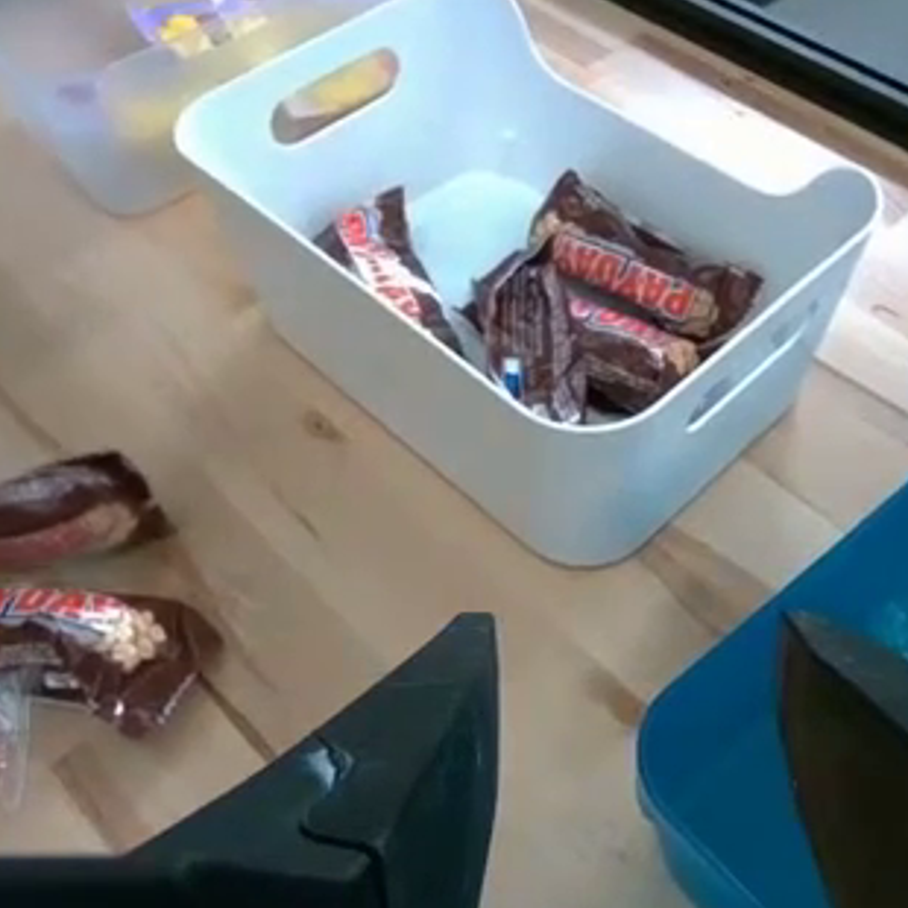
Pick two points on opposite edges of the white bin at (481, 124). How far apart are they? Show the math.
Real size ≈ 20.4 cm
Edge pixels: (316, 39), (773, 424)
Size in pixels = sqrt((773 - 316)^2 + (424 - 39)^2) = 598 px
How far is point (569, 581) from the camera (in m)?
0.298
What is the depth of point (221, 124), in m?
0.313
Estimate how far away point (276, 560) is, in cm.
30.3
